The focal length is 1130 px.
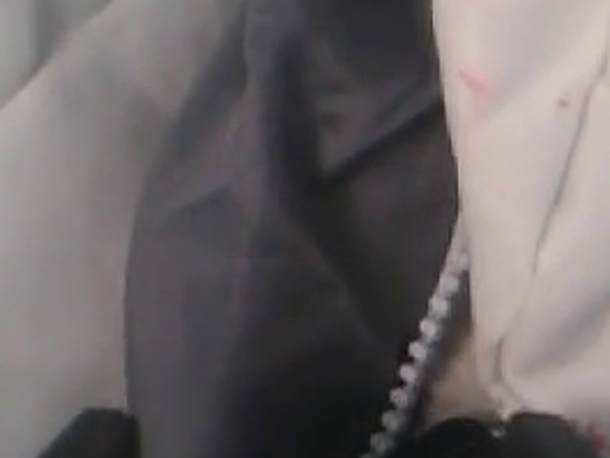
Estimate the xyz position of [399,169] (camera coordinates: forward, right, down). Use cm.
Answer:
(14.2, 1.2, -0.8)

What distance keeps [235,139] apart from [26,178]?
0.154 feet

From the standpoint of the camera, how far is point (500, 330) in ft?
0.424

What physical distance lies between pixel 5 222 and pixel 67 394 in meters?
0.027

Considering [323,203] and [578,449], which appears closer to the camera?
[578,449]

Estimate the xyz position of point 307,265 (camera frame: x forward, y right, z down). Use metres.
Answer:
(0.136, 0.000, 0.004)

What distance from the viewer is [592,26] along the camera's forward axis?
123 millimetres

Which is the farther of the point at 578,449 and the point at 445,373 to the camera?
the point at 445,373

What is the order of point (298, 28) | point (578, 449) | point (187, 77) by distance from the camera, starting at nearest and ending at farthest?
point (578, 449) → point (298, 28) → point (187, 77)

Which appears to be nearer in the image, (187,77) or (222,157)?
(222,157)

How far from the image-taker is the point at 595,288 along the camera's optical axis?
124 millimetres

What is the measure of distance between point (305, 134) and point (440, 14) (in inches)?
0.88

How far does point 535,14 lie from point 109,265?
82 mm

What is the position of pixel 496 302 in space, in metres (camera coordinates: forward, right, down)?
(0.129, 0.022, 0.008)

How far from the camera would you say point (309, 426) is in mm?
143

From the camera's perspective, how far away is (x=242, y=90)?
139 mm

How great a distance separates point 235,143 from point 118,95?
1.87 inches

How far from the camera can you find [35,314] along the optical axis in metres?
0.170

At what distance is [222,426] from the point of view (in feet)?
0.460

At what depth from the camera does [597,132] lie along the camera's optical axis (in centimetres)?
12.3

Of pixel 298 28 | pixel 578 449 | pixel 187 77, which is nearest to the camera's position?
pixel 578 449

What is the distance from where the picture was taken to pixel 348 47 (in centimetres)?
13.9

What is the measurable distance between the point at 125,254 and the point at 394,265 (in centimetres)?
5.1
